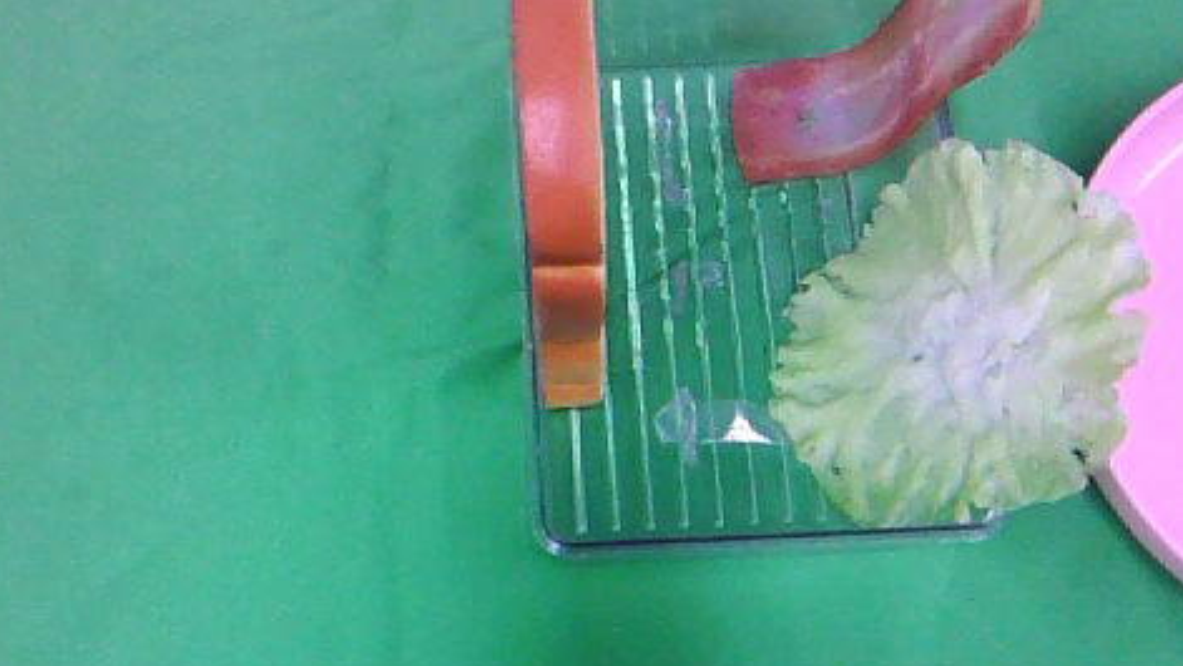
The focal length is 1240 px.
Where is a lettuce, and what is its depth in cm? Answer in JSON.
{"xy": [958, 333], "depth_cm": 36.4}
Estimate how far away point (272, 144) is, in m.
0.431
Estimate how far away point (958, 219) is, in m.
0.368
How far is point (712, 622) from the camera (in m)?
0.390
